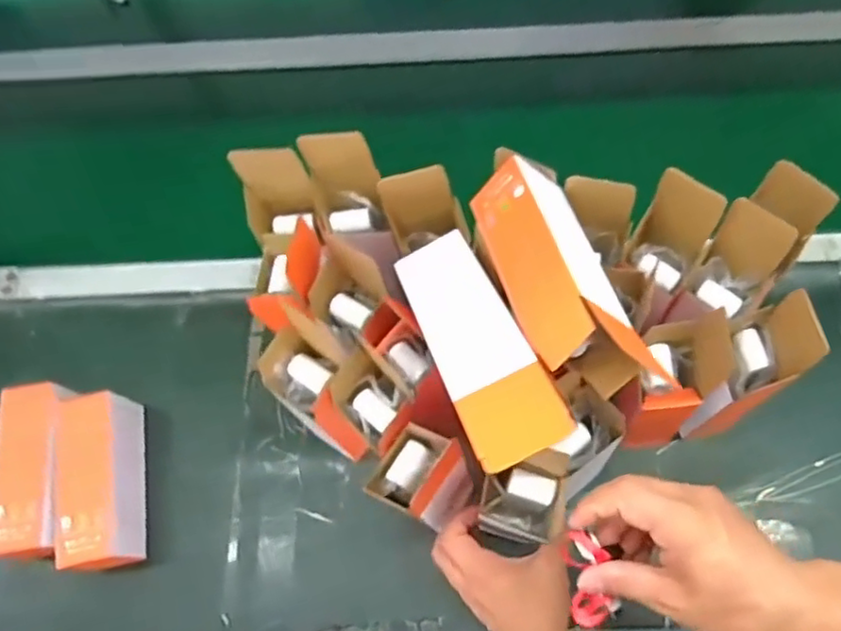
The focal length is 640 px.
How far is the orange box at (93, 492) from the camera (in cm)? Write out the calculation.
Opposite edges: (100, 391), (99, 570)
True size ≈ 19.6 cm
Apparent size = √((100 - 99)² + (570 - 391)²) = 179 px
Depth = focal length × true size / apparent size = 640 × 19.6 / 179 = 70.1 cm
